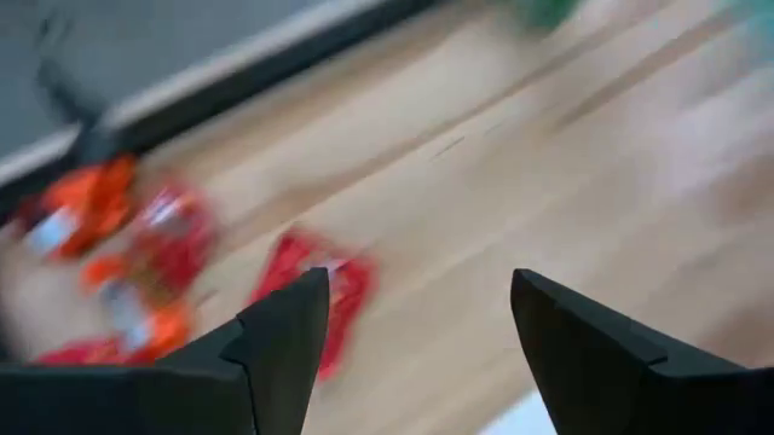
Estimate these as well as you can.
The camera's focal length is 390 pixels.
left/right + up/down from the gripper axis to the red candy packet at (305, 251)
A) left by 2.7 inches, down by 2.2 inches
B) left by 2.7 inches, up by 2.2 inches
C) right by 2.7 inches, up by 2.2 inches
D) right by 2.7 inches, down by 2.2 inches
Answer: A
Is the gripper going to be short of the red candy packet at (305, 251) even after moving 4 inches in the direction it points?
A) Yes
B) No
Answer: A
